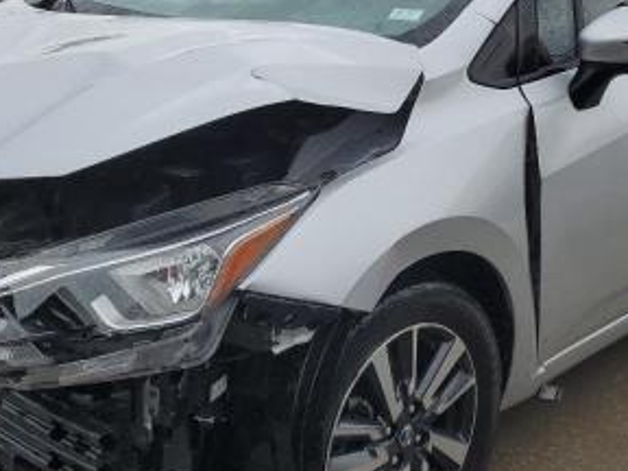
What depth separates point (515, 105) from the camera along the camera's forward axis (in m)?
2.97

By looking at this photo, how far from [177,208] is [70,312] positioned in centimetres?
34

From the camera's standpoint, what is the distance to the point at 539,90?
10.0ft

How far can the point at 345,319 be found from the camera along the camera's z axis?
2.48m

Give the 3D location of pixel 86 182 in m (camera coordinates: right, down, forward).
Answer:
(-0.50, -0.12, 2.65)

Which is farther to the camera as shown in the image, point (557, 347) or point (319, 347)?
point (557, 347)

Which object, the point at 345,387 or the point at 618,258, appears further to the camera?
the point at 618,258

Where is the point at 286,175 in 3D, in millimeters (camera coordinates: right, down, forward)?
(-58, -130, 2601)

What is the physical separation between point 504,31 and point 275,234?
0.95 meters

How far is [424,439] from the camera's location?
2822mm

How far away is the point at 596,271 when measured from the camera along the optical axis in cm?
327

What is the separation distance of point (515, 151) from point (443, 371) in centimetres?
57

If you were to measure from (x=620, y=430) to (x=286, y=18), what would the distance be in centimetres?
161

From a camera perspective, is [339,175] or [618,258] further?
[618,258]

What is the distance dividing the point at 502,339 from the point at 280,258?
0.86 meters

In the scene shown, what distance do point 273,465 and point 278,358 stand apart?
0.72 ft

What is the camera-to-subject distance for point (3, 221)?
2.71 m

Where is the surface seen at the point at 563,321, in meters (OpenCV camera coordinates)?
(0.67, 0.23, 3.21)

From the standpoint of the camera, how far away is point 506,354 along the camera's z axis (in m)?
3.06

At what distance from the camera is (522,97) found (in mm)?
2997

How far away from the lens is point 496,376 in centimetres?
296
